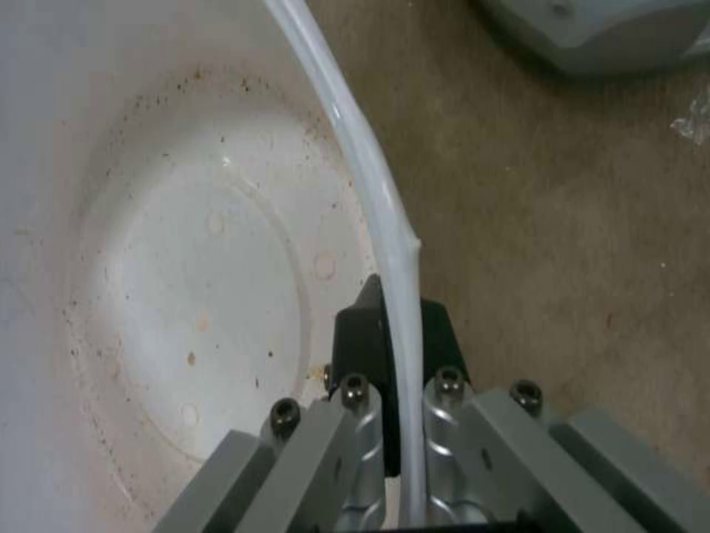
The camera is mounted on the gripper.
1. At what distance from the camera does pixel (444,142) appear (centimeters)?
61 cm from the camera.
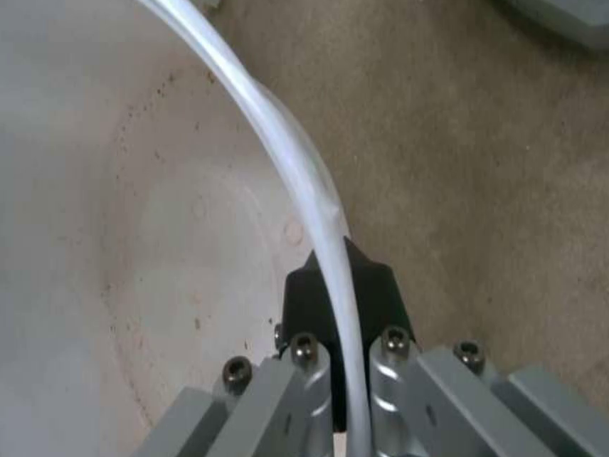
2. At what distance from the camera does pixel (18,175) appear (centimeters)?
19 cm from the camera.
